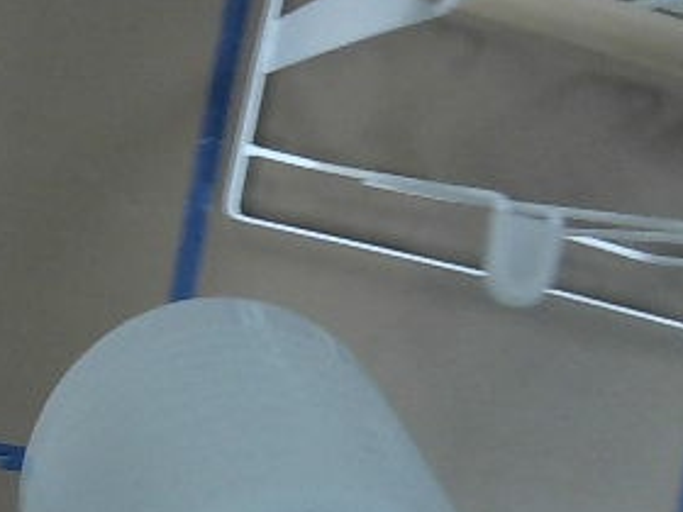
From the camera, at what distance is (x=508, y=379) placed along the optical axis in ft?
1.58

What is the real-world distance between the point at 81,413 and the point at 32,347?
26.4 centimetres

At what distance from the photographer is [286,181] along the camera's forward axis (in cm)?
44.5

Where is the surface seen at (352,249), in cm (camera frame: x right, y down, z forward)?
(0.4, -0.2, 45.8)

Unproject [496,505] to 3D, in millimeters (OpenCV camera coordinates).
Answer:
(64, 105, 484)

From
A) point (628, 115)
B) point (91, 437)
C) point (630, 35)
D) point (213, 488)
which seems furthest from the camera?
point (628, 115)

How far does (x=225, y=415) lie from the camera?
150 mm

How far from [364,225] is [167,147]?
0.278ft

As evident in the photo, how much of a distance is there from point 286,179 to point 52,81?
0.320 feet

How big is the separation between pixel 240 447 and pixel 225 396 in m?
0.01

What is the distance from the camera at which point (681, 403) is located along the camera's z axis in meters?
0.51

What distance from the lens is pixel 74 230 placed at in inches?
16.63

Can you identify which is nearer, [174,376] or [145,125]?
[174,376]

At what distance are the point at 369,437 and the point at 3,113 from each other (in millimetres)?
297

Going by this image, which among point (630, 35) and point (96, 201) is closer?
point (630, 35)

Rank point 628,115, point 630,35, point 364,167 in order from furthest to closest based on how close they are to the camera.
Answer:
1. point 628,115
2. point 364,167
3. point 630,35

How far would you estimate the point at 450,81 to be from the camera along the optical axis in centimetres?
46.6

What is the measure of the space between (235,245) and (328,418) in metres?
0.29

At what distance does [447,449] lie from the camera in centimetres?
47.6

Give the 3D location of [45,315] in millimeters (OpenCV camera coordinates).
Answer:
(-112, 23, 421)

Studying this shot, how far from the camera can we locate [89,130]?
422mm

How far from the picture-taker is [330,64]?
44.9 cm

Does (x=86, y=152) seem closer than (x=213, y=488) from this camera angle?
No
